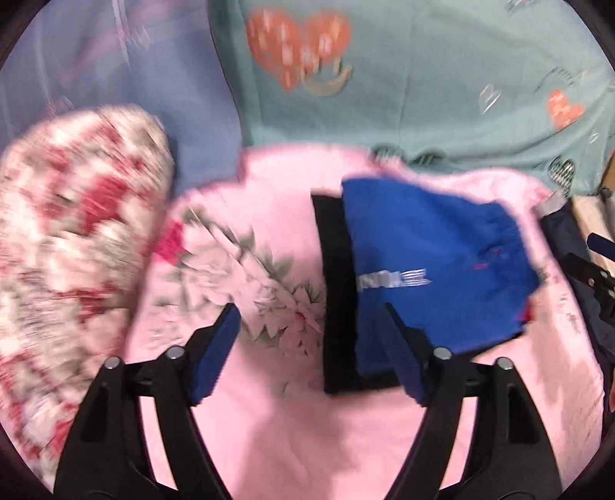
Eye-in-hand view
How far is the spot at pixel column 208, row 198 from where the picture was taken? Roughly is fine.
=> 304 mm.
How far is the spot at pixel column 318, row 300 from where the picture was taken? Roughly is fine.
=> 233 mm.
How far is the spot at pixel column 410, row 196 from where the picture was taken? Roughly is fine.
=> 207 mm.
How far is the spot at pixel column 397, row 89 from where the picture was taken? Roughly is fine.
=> 273 mm.
